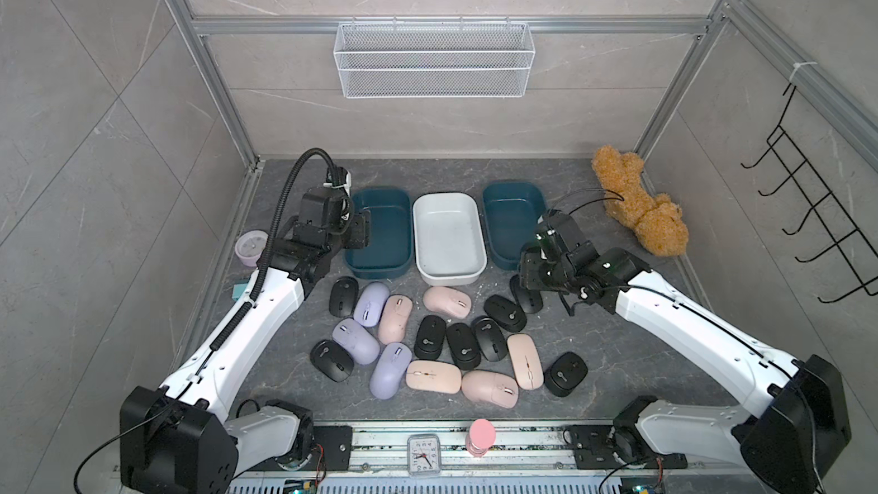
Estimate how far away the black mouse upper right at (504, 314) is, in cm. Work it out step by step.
Edge pixels: (484, 303), (525, 326)
Physical size ≈ 10.0 cm
Size in pixels = √((525 − 484)² + (326 − 303)²) = 47 px
Focal length ≈ 410 px
Distance from the camera = focal length × physical size ÷ size in pixels = 410 × 10.0 ÷ 47 = 87.2 cm
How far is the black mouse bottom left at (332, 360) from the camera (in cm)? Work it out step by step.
Edge pixels: (314, 342), (349, 377)
Physical size ≈ 10.1 cm
Size in pixels = √((349 − 314)² + (377 − 342)²) = 49 px
Distance from the camera = focal length × physical size ÷ size in pixels = 410 × 10.1 ÷ 49 = 84.5 cm
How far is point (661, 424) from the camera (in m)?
0.597
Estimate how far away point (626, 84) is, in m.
1.076
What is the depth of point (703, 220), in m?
0.999
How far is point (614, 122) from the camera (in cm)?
117.5
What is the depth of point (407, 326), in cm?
89.5
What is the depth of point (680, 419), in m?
0.576
